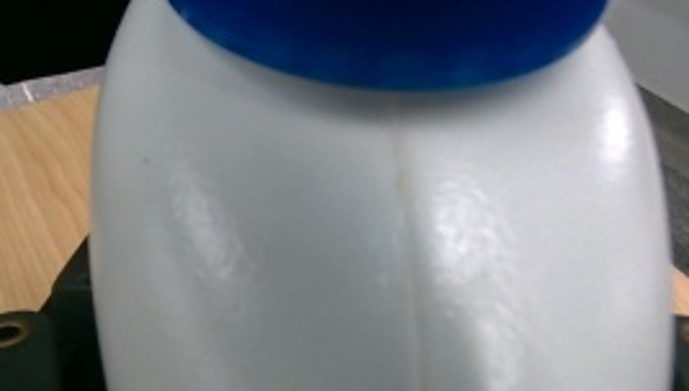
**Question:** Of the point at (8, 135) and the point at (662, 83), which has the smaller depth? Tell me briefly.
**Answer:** The closer one is the point at (8, 135).

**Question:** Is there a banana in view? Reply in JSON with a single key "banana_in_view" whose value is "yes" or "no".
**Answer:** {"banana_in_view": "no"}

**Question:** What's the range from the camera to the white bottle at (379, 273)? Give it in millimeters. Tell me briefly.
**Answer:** Approximately 56mm.

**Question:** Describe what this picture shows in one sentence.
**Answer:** A close-up of a whitish plastic container with a blue top, with dark gripper parts at the lower edges and a light wood-look surface behind it.

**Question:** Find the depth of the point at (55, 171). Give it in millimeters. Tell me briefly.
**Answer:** Its depth is about 436mm.

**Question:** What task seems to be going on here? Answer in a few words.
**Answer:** Gripping or reaching for a container

